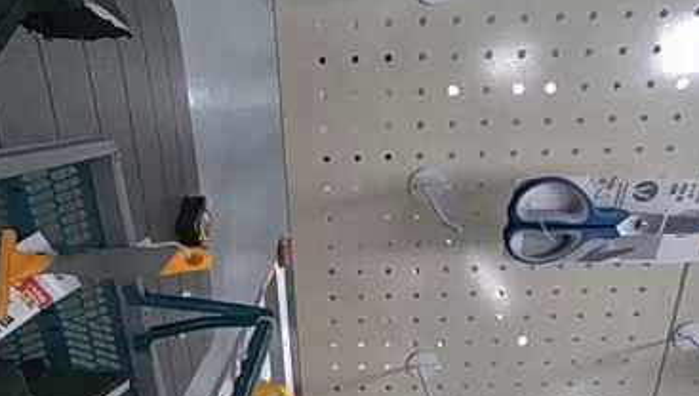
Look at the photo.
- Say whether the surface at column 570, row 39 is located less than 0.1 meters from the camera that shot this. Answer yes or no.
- no
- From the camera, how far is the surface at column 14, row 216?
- 0.311 meters
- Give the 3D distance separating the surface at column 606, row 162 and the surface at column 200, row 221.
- 0.672 meters
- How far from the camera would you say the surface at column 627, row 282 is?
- 0.425 meters
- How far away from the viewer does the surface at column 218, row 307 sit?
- 0.339 meters
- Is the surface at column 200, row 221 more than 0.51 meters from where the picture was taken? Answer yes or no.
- yes
